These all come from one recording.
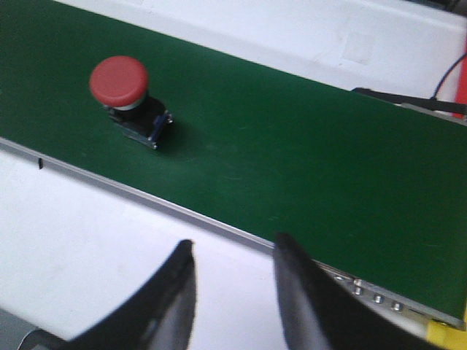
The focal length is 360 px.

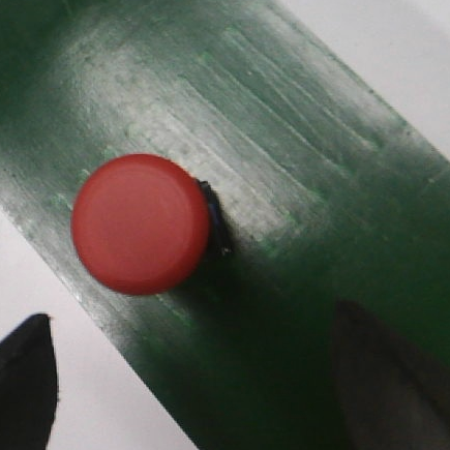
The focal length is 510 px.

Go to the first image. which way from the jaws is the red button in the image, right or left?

Left

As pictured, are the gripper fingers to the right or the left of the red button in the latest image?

Right

